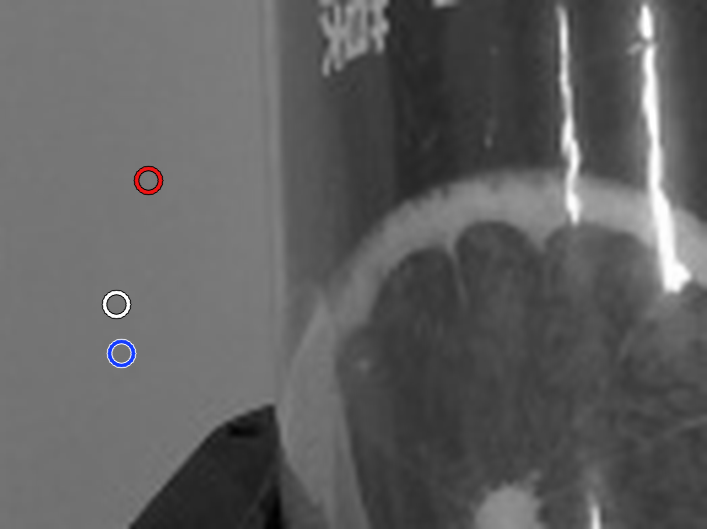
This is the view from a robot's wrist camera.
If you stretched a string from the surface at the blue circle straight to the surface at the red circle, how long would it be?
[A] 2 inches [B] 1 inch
B
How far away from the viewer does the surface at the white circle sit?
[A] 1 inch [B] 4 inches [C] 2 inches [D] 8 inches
D
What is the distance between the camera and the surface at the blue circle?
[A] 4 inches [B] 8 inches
B
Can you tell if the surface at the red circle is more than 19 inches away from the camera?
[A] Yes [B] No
B
